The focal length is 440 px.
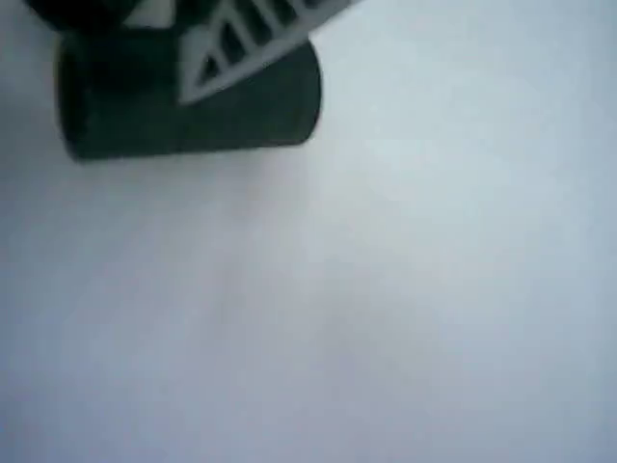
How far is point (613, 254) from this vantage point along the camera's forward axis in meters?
0.145

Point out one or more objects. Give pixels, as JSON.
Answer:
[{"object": "black sleeve", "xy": [193, 127]}]

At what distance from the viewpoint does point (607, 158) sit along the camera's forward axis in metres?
0.138
